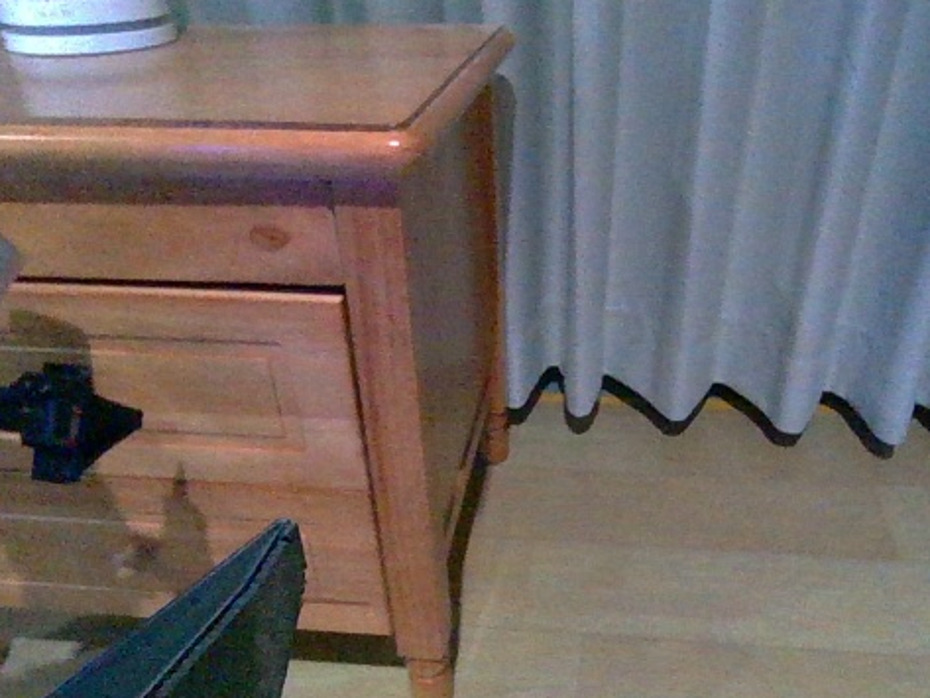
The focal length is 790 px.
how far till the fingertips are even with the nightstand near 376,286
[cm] Along where the gripper points, the separation between its tips and the nightstand near 376,286 is 35.0 centimeters.
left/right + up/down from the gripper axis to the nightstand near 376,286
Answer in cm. To center the nightstand near 376,286 on the tool axis, the gripper moves 11.3 centimeters left and 11.6 centimeters down.
